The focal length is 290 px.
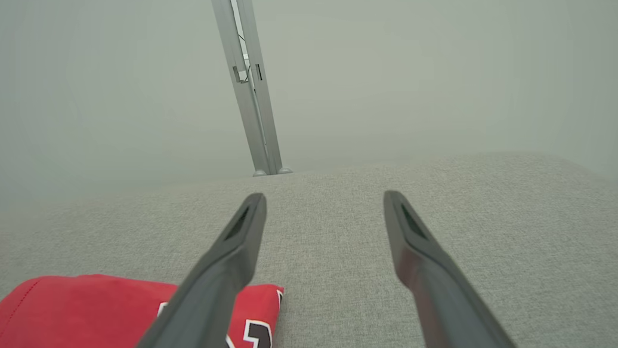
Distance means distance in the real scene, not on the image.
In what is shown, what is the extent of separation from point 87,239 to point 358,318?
0.348 metres

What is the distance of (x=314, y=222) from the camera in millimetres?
332

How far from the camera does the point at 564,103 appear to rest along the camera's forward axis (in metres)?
0.669

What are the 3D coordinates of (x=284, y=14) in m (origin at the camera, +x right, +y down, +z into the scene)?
(-0.051, -0.338, 0.621)

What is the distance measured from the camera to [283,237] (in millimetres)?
315

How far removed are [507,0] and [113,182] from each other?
3.461 ft

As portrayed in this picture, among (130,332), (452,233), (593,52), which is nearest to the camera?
(130,332)

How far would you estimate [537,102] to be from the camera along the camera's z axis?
2.204ft

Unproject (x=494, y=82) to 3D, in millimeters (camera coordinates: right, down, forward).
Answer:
(423, -210, 658)

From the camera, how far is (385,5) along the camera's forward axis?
0.605 m

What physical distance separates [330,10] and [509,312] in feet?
1.998

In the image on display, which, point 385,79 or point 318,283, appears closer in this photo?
point 318,283

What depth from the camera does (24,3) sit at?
0.629 m

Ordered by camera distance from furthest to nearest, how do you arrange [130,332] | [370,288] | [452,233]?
[452,233]
[370,288]
[130,332]

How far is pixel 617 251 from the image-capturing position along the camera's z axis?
248mm

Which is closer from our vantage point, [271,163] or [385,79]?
[385,79]

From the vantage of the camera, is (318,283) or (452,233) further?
(452,233)

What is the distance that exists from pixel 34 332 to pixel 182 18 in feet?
2.066

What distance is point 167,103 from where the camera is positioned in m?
0.714

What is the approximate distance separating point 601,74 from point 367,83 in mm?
538

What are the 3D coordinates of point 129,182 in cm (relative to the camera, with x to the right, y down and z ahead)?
(-49.8, 2.5, 81.5)

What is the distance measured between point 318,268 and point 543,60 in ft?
2.344

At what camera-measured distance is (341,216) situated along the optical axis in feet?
1.096
